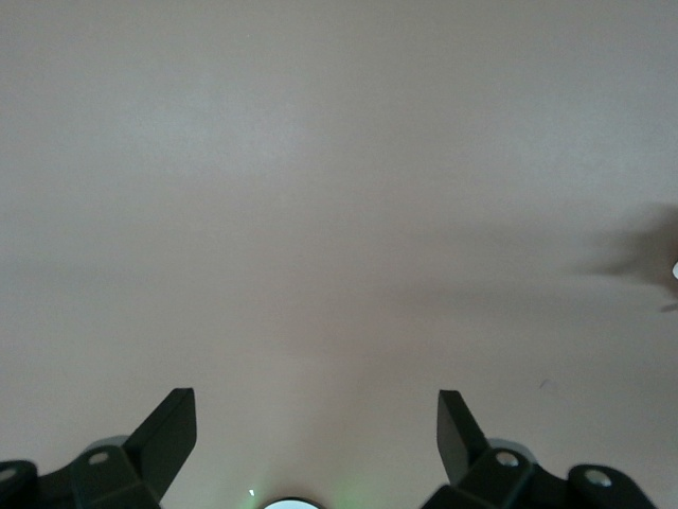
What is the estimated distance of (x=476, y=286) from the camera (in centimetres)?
61.9

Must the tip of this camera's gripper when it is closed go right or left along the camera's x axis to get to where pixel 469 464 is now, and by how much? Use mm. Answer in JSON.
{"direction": "right", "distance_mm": 46}

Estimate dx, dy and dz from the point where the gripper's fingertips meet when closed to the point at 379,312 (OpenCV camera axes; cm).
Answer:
(6.8, 2.0, 46.9)

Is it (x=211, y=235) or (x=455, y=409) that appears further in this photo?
(x=211, y=235)

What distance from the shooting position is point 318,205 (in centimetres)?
60.4

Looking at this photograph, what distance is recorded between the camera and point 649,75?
21.66 inches

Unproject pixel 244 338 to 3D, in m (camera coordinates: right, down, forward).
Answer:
(-0.156, 0.126, 0.651)

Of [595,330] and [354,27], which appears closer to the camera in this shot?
[354,27]

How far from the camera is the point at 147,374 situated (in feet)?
2.20

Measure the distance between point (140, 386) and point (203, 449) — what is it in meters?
0.15

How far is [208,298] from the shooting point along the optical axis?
64.0cm

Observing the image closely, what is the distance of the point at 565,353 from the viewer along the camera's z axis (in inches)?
24.97

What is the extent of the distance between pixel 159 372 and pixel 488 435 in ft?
1.80

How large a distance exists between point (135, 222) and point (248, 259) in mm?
181

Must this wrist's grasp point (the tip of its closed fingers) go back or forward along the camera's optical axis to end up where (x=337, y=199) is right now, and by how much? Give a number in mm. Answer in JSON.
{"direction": "forward", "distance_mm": 437}

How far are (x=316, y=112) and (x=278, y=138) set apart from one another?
0.07 m

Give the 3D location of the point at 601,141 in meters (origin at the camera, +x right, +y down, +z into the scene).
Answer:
(0.362, -0.164, 0.569)

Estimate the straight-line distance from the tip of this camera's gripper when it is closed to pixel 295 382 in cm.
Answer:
52.1

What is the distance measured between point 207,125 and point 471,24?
390mm

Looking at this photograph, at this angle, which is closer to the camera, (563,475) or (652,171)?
(652,171)

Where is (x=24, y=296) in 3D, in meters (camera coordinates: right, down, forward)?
(-0.508, 0.060, 0.651)

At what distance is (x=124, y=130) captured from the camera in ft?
1.95

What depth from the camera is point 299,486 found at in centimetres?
70.1

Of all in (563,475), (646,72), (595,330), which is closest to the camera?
(646,72)

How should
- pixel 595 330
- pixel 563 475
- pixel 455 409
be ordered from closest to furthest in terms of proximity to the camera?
pixel 455 409
pixel 595 330
pixel 563 475

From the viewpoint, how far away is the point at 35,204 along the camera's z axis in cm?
62.0

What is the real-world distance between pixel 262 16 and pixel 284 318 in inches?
17.01
